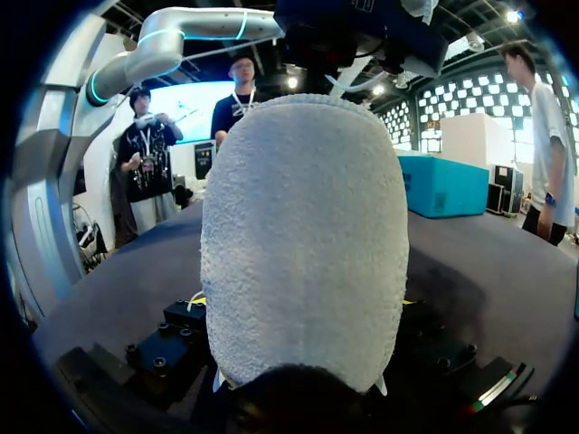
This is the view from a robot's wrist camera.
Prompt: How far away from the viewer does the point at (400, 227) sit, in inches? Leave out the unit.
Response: 2

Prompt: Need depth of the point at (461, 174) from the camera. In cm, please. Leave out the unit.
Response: 34

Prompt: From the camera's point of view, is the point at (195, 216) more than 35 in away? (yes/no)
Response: No

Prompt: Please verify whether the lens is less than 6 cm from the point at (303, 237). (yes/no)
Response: Yes

